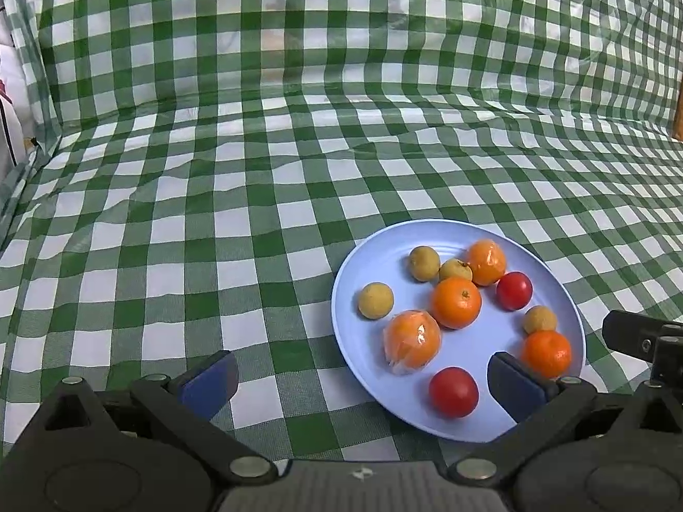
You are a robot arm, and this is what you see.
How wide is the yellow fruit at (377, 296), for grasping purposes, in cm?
2.6 cm.
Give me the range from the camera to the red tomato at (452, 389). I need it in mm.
229 mm.
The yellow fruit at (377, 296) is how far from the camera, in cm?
27.7 cm.
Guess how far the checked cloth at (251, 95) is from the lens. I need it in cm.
49.7 cm.
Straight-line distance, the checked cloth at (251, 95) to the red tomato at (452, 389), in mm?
470 mm.
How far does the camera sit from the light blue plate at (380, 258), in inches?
12.4 in.
